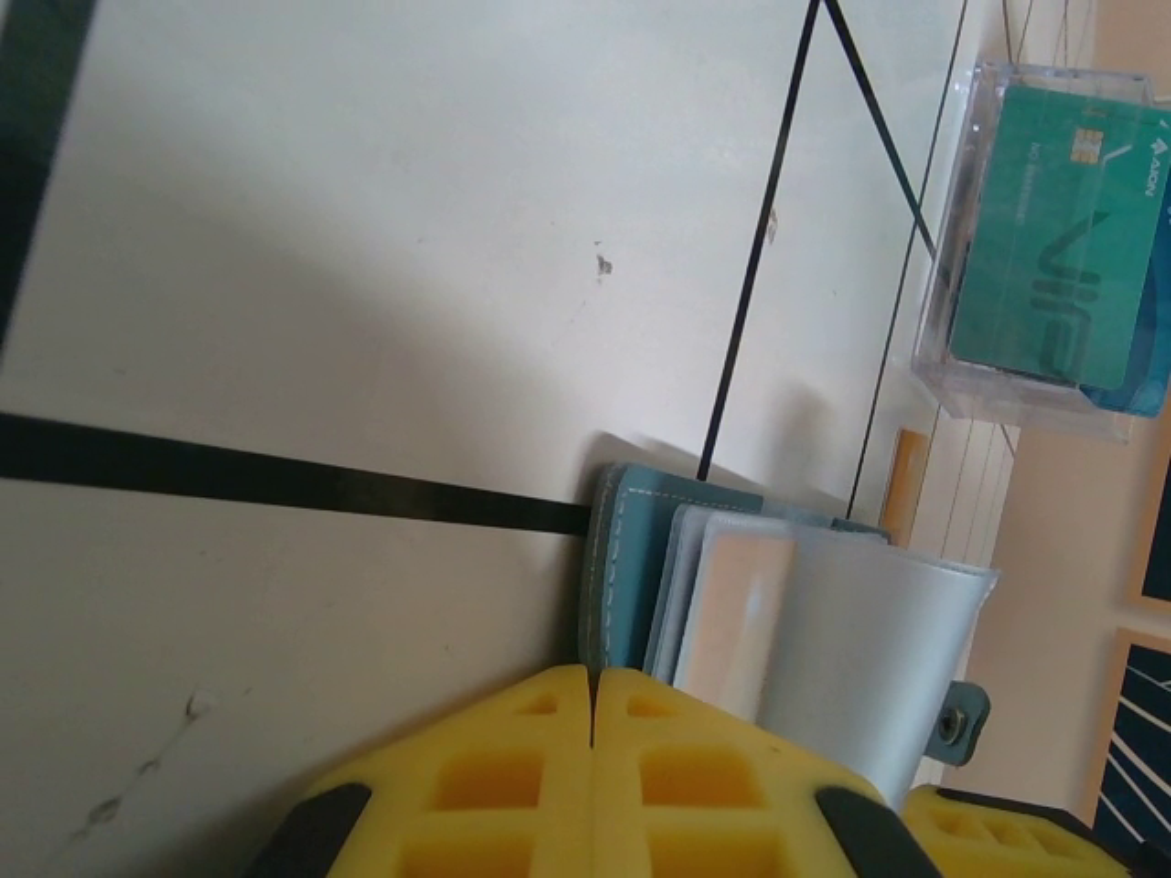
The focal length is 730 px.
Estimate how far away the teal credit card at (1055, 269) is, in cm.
21.7
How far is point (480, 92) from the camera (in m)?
0.07
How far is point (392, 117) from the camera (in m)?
0.06
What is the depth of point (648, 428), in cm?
10.6
